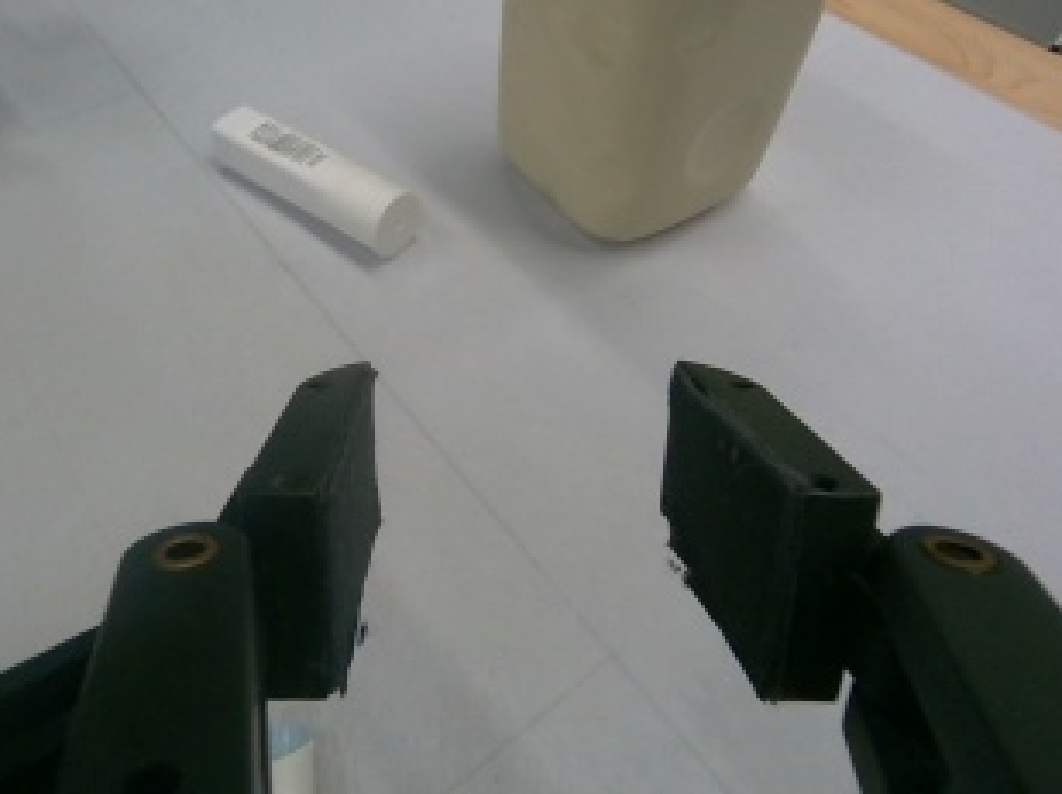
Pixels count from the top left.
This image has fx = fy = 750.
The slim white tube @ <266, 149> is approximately 2 cm in width.
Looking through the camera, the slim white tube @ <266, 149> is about 27 cm away.
